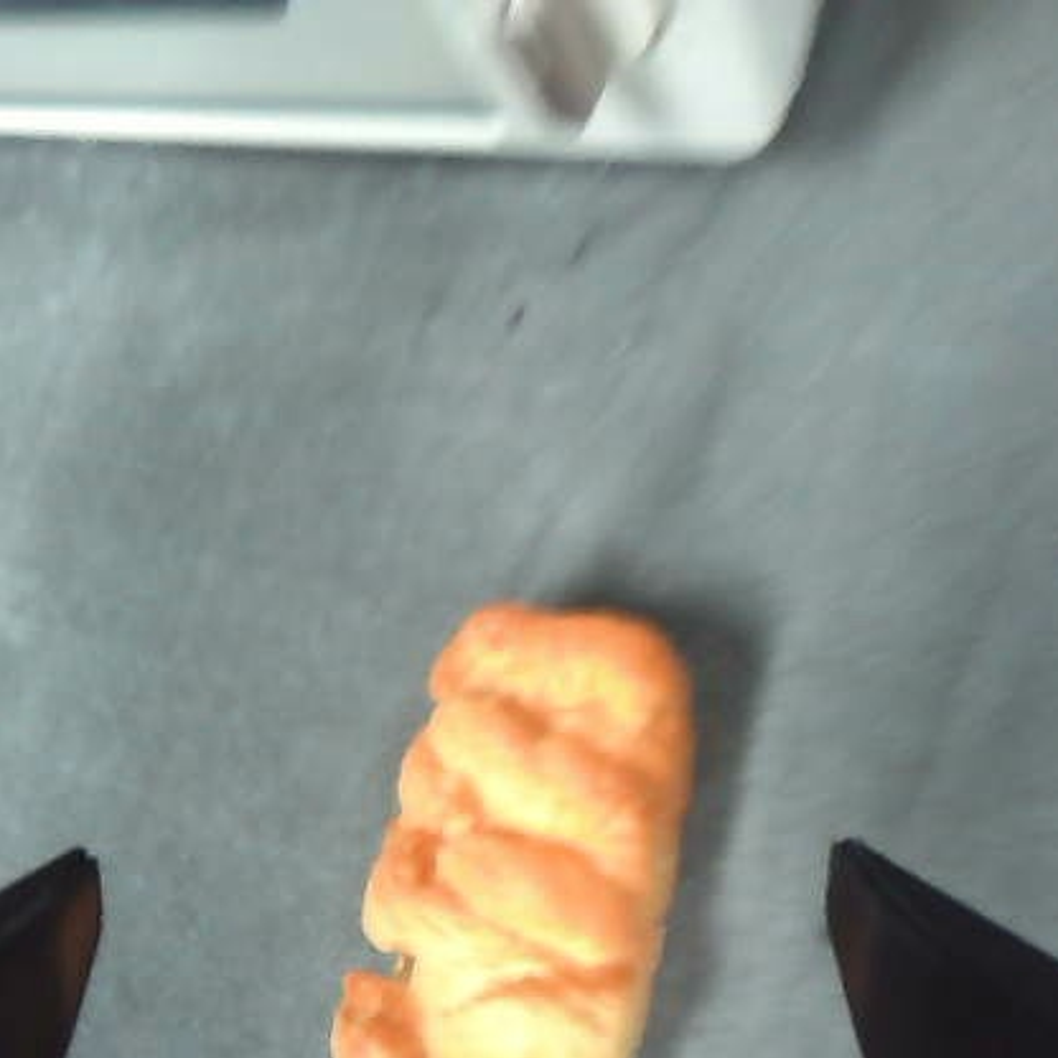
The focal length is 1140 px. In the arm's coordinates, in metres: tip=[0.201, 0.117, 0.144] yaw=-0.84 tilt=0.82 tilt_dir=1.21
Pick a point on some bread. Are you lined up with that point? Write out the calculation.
Bread: at (527, 878)
Spot straight below the gripper: (734, 943)
Gap right in the picture ≈ -0.026 m
Gap up in the picture ≈ 0.008 m
Picture right, in the arm's axes = (cos(yaw), sin(yaw)) = (cos(-0.84), sin(-0.84)) = (0.667, -0.745)
Picture up, in the arm's axes = (-sin(yaw), cos(yaw)) = (0.745, 0.667)
Move = gap right × picture right + gap up × picture up = -0.026 × (0.667, -0.745) + 0.008 × (0.745, 0.667) = (-0.011, 0.025) m
New position = tip + move = (0.201, 0.117) + (-0.011, 0.025) = (0.190, 0.142) m
Length of the move = √((-0.011)² + 0.025²) = 0.027 m
Lined up (within 0.02 m)? 0.027 ≥ 0.02, so no
